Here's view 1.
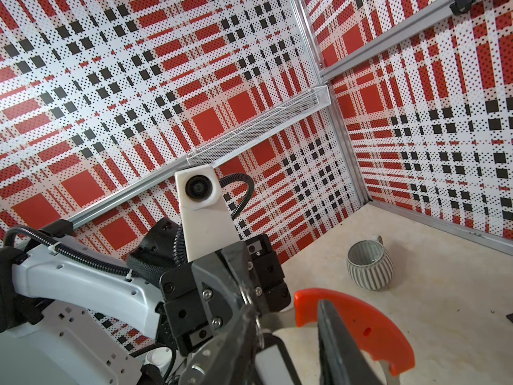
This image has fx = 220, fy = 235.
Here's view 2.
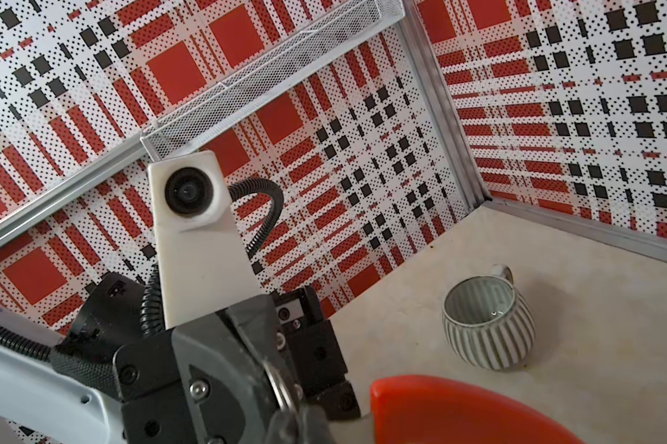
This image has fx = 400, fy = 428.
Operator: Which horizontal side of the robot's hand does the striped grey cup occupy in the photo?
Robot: Right.
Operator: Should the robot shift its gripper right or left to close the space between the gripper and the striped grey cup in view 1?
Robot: Right.
